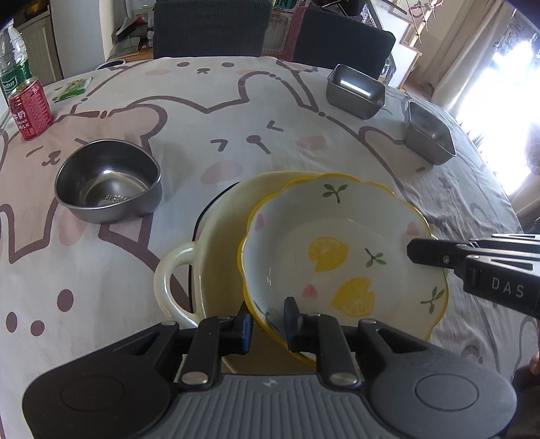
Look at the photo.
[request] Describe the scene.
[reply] A black gripper reaches over a table covered with a pale printed cloth, where a lemon-decorated dish sits tilted in a cream vessel with a handle. Shiny metal cups stand around it, with a red can and a green bottle at the left. Dark chairs and a bright window with a curtain are in the background.
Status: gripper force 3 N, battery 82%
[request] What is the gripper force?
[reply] 3 N
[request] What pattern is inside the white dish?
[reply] It has yellow lemons and green leaves.
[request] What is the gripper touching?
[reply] The gripper appears to be touching a white dish with a yellow rim.
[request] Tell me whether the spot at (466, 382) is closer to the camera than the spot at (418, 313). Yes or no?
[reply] yes
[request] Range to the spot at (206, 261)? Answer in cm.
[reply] 15 cm
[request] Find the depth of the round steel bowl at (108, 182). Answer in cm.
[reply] 22 cm
